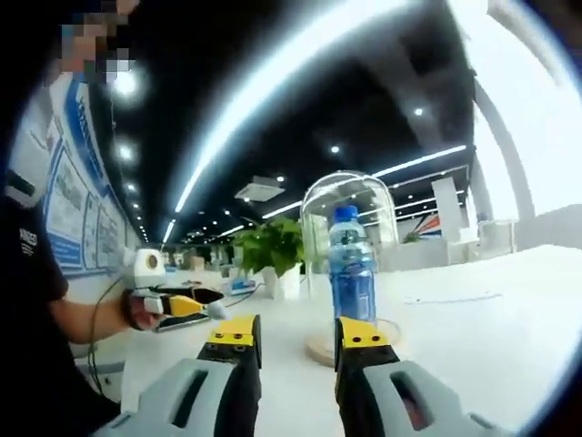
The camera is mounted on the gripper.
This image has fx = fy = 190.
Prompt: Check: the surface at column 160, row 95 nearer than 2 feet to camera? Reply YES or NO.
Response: NO

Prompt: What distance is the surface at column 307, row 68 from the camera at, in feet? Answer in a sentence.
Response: The camera sees the surface at column 307, row 68 at a depth of 5.6 feet.

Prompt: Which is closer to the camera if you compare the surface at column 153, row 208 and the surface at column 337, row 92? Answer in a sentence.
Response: Of the surface at column 153, row 208 and the surface at column 337, row 92, the camera is closer to the surface at column 337, row 92.

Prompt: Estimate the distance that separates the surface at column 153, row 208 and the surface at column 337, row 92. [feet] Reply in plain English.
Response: Straight-line distance, the surface at column 153, row 208 to the surface at column 337, row 92: 17.7 feet.

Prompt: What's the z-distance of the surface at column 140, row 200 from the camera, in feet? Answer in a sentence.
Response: The camera is separated from the surface at column 140, row 200 by 12.6 feet.

